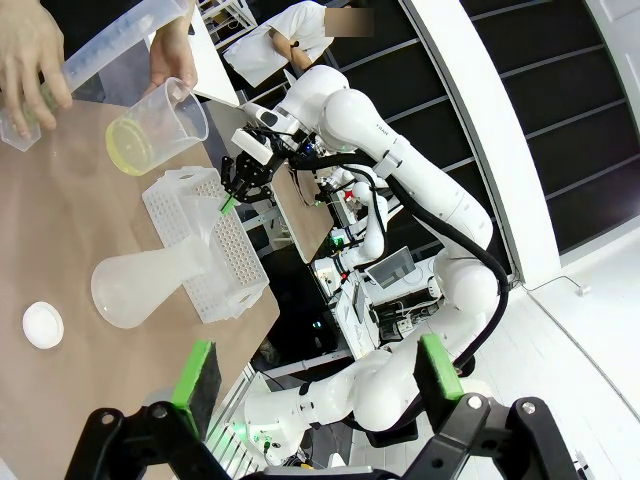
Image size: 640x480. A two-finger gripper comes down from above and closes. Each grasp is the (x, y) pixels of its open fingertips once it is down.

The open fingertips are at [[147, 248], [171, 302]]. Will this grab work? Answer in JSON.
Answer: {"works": true}

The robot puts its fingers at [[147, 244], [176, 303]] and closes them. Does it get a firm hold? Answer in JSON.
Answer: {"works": true}

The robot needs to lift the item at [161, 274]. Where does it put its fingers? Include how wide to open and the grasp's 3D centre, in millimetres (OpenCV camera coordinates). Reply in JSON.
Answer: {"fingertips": [[162, 239], [186, 291]], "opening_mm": 68, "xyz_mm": [-171, 22, 407]}

